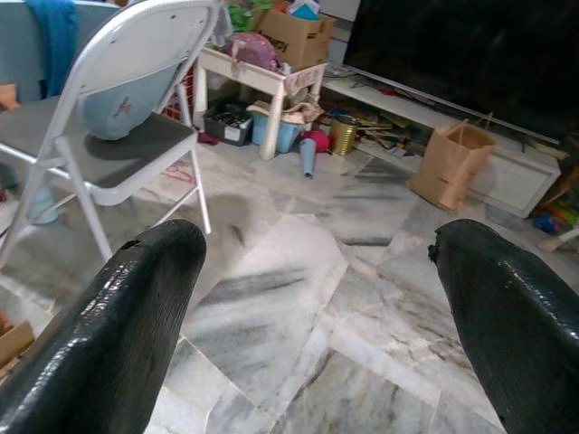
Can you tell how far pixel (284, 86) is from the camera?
About 1572 millimetres.
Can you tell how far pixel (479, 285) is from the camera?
About 78 millimetres.
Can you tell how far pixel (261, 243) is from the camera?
About 1293 millimetres.
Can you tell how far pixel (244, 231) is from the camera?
About 1322 millimetres.
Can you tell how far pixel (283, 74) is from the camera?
About 1558 millimetres.
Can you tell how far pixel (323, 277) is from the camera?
About 1223 millimetres.
